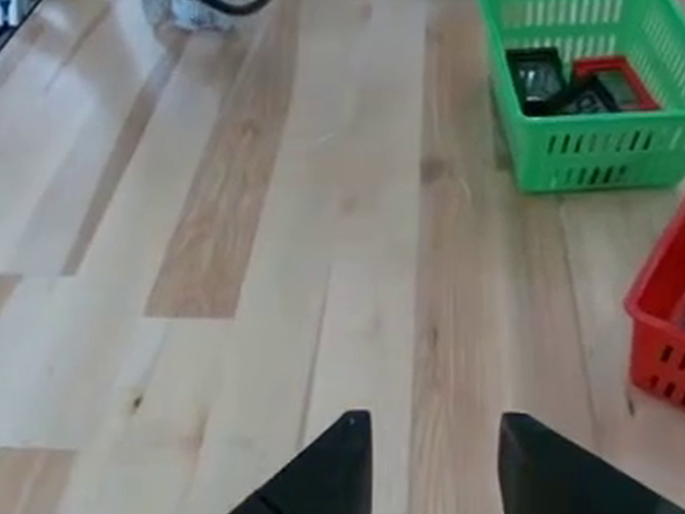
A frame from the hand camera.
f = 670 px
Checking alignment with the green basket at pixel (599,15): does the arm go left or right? right
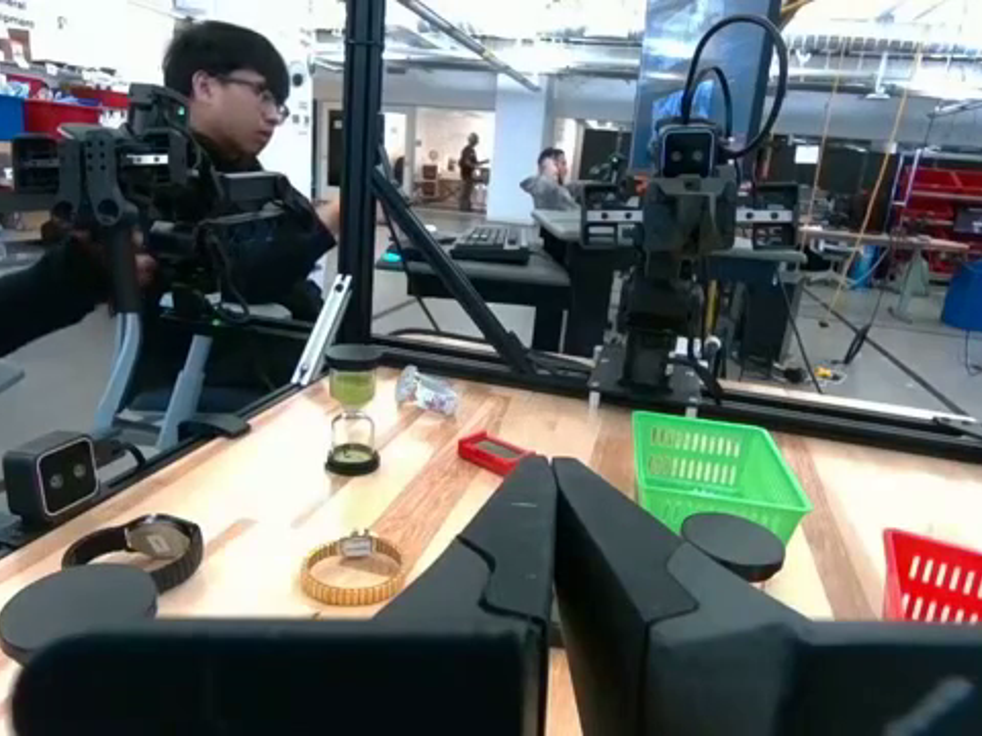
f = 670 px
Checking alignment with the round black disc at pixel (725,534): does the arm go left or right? right
